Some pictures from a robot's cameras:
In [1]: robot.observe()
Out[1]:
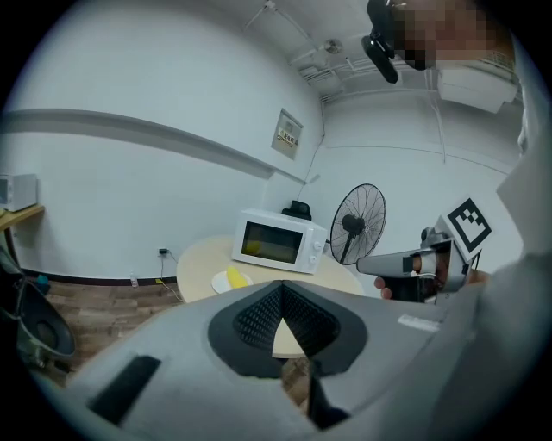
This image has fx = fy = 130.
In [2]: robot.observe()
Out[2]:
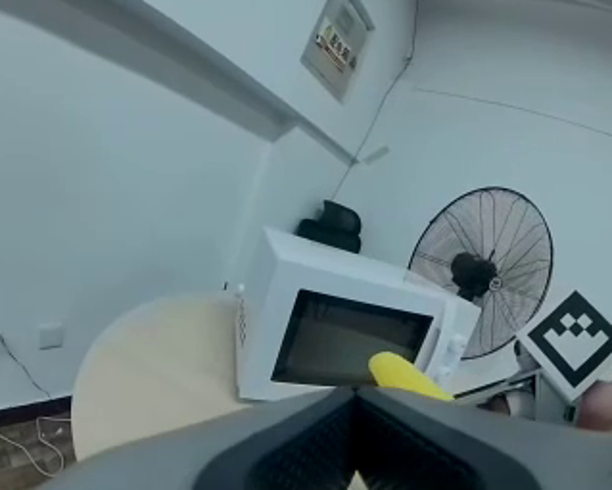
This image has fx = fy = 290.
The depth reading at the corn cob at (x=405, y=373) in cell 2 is 26.3 centimeters.
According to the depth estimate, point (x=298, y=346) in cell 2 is 45.0 centimeters from the camera.
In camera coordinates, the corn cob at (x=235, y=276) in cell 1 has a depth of 44.8 centimeters.
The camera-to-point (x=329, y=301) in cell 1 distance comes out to 7.1 centimeters.
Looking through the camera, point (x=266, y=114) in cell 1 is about 124.2 centimeters away.
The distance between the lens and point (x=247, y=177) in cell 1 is 148.1 centimeters.
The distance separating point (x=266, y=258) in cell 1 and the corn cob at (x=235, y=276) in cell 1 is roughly 20.2 centimeters.
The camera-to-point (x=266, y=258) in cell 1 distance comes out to 62.2 centimeters.
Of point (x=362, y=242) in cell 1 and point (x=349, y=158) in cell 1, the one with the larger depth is point (x=349, y=158) in cell 1.
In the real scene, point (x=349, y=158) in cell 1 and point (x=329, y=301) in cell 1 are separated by 204.1 centimeters, point to point.
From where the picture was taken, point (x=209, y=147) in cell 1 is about 110.3 centimeters away.
